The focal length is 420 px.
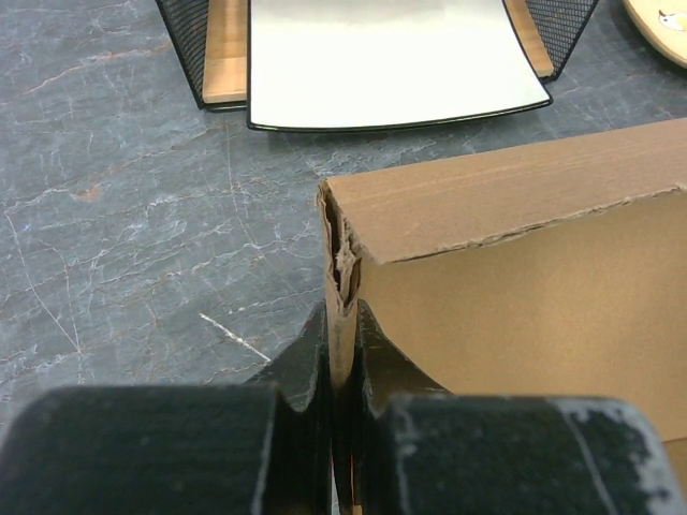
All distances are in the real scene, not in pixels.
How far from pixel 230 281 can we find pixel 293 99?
13.7cm

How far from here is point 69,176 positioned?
315mm

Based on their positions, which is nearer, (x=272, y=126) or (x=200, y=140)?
(x=272, y=126)

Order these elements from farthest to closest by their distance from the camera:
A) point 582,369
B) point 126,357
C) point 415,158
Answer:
point 415,158 → point 126,357 → point 582,369

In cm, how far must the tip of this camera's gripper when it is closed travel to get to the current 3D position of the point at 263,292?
13.5

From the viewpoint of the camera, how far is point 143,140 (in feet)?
1.081

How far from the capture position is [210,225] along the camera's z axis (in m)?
0.295

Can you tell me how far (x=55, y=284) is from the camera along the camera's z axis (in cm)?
27.7

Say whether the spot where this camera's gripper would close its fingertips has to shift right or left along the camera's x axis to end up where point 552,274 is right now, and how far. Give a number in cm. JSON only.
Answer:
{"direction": "right", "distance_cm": 8.7}

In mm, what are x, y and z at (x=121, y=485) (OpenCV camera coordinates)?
(-16, 16, 30)

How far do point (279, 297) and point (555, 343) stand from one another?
0.162m

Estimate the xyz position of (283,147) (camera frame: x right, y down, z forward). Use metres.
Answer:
(-0.051, -0.086, 0.325)

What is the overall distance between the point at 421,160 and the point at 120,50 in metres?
0.289

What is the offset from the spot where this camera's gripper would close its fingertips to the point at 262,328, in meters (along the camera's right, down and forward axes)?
(-0.053, 0.025, 0.113)

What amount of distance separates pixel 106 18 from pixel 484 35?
1.138ft

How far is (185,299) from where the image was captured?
272mm

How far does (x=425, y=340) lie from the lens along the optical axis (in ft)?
0.569

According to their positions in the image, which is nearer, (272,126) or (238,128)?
(272,126)

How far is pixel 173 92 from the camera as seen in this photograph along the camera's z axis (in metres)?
0.351

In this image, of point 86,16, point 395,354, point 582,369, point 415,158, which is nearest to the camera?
point 395,354

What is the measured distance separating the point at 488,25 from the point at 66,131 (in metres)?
0.352

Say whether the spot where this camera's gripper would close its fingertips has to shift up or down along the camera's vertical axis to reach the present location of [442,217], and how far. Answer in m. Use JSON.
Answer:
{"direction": "up", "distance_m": 0.028}

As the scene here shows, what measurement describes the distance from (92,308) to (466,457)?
0.296m

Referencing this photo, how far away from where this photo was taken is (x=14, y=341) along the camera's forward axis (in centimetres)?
26.0

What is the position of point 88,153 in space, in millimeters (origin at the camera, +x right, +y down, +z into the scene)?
(-203, -82, 324)

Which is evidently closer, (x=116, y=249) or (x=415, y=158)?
(x=116, y=249)

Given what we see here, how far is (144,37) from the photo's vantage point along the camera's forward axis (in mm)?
382
